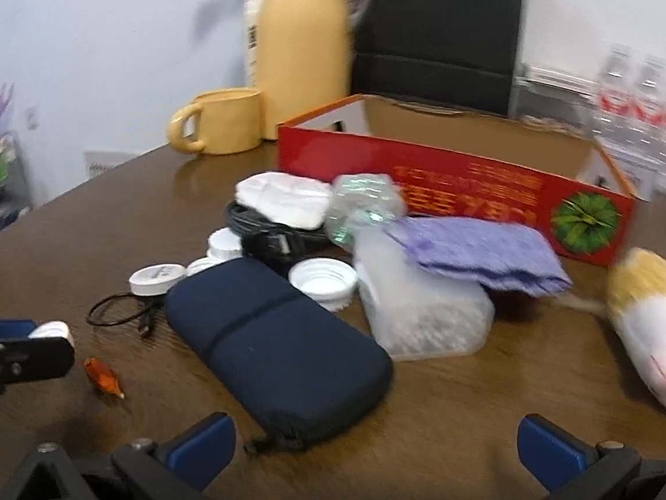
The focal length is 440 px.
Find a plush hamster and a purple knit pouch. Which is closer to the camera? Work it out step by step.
Plush hamster: pixel (663, 310), depth ~ 21.7 cm
Purple knit pouch: pixel (498, 254), depth ~ 24.4 cm
Depths: 21.7 < 24.4
Closer to the camera: plush hamster
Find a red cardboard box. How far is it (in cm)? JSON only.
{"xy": [547, 178], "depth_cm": 32.0}
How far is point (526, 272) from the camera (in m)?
0.234
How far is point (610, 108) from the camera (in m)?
0.557
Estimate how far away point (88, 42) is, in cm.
86.5
